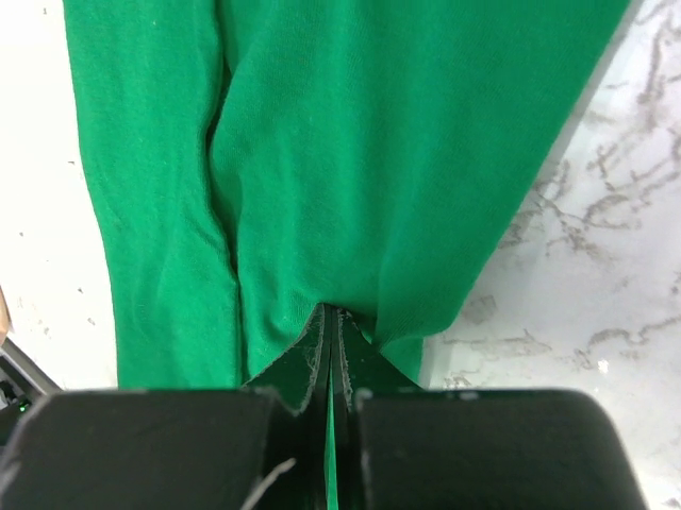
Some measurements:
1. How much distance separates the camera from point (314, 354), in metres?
0.10m
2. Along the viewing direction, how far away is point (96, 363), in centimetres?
33cm
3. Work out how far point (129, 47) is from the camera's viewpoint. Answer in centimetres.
16cm
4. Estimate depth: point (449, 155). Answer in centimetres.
11cm
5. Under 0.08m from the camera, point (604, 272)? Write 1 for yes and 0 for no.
0
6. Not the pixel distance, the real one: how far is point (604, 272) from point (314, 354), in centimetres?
7cm
